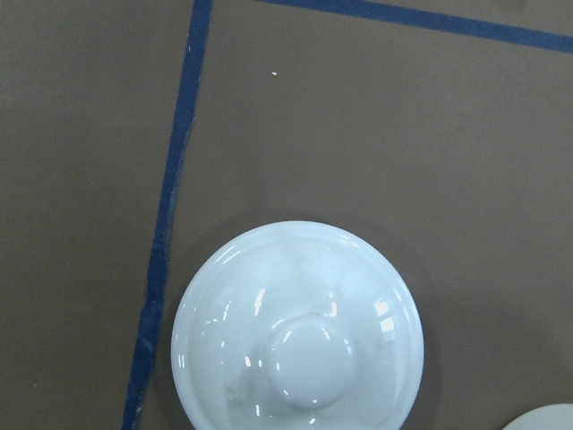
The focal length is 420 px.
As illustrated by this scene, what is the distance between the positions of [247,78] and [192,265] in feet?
0.311

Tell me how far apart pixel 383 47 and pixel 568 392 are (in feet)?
0.621

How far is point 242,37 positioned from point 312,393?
0.168 m

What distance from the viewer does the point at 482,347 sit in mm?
194

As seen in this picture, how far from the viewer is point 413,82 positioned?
21.1cm

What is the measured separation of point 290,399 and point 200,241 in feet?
0.261

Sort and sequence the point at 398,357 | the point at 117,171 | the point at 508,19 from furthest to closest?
1. the point at 508,19
2. the point at 117,171
3. the point at 398,357

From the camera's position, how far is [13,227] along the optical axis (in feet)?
0.616

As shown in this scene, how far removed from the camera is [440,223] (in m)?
0.201

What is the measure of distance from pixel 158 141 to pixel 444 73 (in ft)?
0.483

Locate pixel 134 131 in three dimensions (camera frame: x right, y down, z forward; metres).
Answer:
(-0.072, -0.041, 0.198)

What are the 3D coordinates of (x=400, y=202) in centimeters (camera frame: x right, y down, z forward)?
(5.5, -0.7, 20.2)

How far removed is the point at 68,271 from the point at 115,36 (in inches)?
4.55

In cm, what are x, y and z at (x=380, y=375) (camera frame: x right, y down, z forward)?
(3.8, 6.5, 17.1)

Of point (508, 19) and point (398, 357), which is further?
point (508, 19)

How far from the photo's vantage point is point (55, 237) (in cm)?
18.8

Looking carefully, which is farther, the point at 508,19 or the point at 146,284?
the point at 508,19

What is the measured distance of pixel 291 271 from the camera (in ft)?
0.572

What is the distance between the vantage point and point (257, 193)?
197 millimetres

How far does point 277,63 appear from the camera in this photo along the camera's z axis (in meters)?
0.208

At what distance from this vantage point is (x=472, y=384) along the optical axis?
0.628 ft

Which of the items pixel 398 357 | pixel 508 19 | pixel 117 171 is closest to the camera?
pixel 398 357

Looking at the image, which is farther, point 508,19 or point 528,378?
point 508,19
